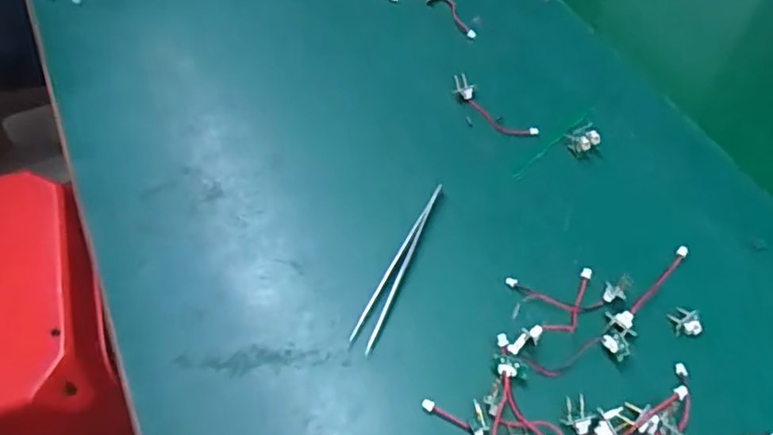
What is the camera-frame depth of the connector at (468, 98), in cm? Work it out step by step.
Opposite edges: (453, 76), (535, 136)
Real size parallel to the image plane: about 6.3 cm
Apparent size = sqrt((535 - 453)^2 + (136 - 76)^2) = 102 px
Focal length: about 620 px
Depth = focal length * real size / apparent size = 620 * 6.3 / 102 = 38.3 cm
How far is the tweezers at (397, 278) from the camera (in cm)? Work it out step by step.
Opposite edges: (442, 188), (371, 332)
Real size parallel to the image plane: about 8.2 cm
Apparent size = sqrt((442 - 371)^2 + (332 - 188)^2) = 161 px
Depth = focal length * real size / apparent size = 620 * 8.2 / 161 = 31.6 cm
